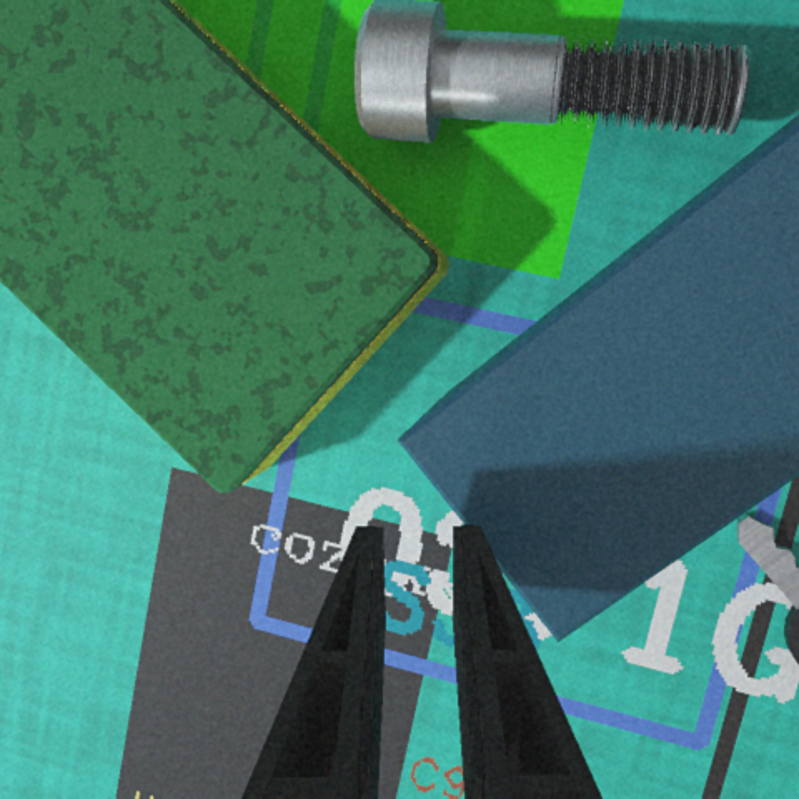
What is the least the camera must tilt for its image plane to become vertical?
roughly 78°

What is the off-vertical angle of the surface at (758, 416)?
roughly 90°

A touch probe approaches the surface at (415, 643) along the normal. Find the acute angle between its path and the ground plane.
roughly 90°

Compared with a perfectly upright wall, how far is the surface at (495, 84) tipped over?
roughly 69°

